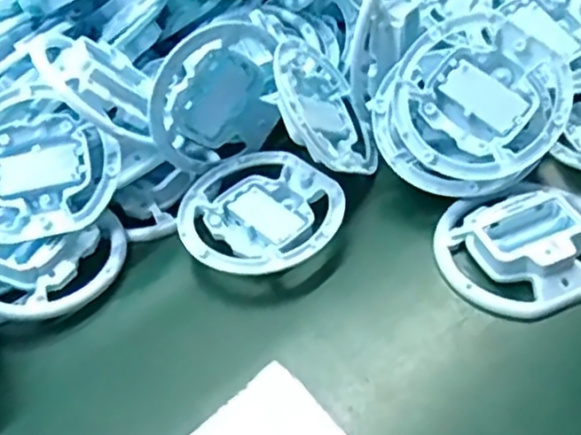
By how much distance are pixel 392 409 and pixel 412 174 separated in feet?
0.523

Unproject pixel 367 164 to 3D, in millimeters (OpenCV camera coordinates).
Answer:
(54, -37, 497)

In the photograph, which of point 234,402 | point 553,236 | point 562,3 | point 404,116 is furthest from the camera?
point 562,3

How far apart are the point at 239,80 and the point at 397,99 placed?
4.28 inches

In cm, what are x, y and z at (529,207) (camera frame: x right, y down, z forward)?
(14.7, -0.6, 43.6)

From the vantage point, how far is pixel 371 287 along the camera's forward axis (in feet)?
1.420

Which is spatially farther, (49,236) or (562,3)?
(562,3)

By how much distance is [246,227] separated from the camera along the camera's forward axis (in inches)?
18.34

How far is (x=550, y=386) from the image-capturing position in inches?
14.64

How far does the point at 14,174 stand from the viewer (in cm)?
46.3

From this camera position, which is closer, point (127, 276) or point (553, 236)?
point (553, 236)

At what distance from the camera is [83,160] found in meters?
0.458

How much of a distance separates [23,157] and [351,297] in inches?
9.14

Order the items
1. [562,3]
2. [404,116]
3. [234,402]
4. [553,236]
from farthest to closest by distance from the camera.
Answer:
[562,3], [404,116], [553,236], [234,402]

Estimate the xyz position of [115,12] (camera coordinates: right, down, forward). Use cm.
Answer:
(-13.2, -15.5, 54.1)

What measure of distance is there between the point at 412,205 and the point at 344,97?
9.7 centimetres

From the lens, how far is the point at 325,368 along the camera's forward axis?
15.57 inches

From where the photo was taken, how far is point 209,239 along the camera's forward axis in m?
0.456

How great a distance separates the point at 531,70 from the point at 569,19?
108 mm

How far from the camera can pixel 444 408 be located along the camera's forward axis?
1.203ft

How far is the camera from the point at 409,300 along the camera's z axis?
1.381ft

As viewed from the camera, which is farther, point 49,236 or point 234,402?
point 49,236

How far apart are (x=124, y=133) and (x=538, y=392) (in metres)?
0.287
